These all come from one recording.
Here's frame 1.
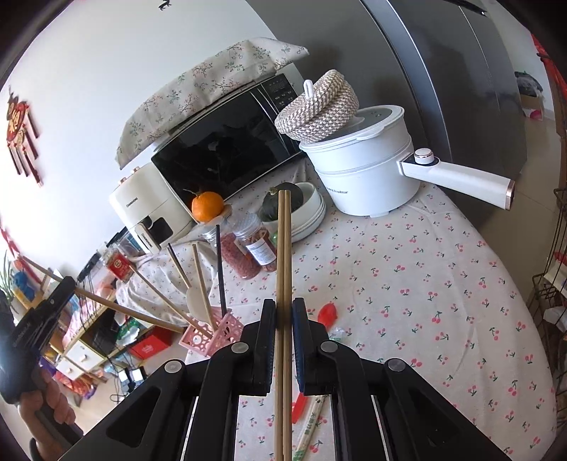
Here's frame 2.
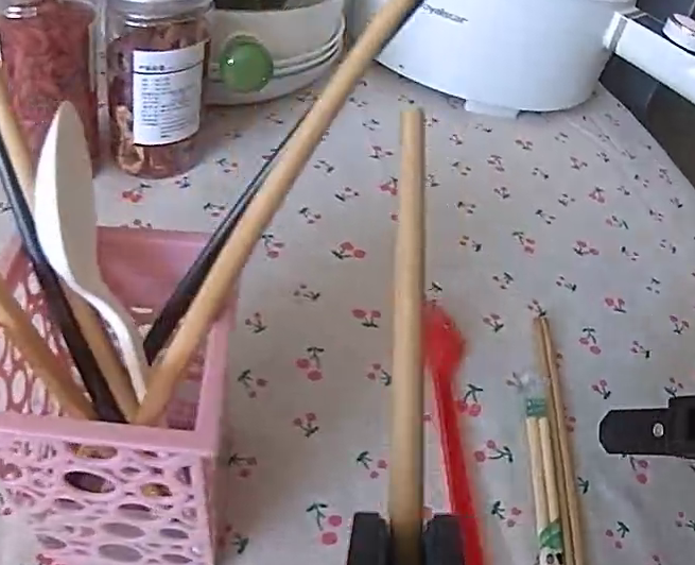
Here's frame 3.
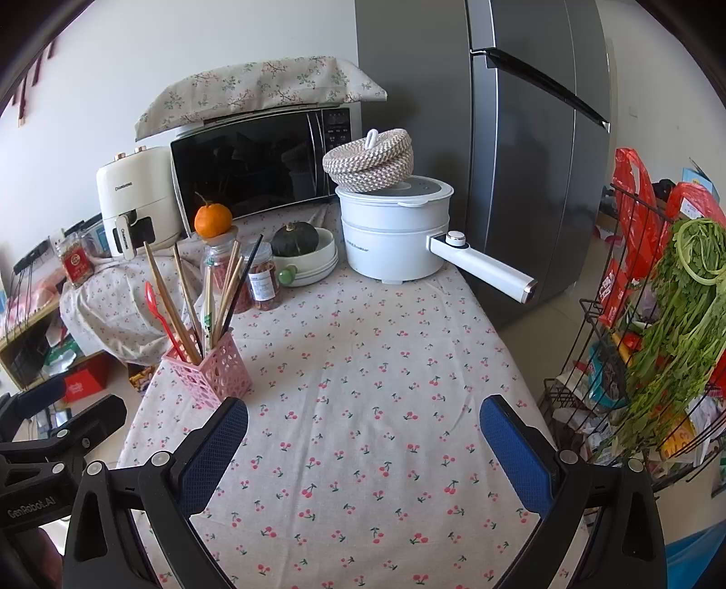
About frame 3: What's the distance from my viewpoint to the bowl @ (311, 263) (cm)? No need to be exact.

52 cm

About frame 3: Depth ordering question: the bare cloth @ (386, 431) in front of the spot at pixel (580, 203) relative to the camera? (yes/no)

yes

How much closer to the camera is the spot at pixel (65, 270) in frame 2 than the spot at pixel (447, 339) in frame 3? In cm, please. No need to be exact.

26 cm

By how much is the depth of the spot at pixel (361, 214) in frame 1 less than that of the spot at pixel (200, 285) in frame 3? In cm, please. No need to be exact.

23 cm

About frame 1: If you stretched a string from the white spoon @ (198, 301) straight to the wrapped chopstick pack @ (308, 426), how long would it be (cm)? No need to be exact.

23 cm

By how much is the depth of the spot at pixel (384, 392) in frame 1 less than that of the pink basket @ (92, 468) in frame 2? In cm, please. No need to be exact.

10 cm

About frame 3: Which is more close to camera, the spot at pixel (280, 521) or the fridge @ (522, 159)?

the spot at pixel (280, 521)

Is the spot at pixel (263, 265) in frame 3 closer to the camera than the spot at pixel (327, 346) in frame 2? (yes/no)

no

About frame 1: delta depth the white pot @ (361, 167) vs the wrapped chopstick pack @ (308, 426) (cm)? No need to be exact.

14 cm

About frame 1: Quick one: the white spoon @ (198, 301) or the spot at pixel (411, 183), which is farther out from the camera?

the spot at pixel (411, 183)

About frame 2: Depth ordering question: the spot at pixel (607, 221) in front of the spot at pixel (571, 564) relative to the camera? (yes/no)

no

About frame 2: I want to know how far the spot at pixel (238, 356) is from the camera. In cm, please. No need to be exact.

29 cm

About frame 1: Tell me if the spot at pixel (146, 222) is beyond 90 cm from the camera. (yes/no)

no

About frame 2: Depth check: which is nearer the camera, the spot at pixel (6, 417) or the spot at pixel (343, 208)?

the spot at pixel (6, 417)

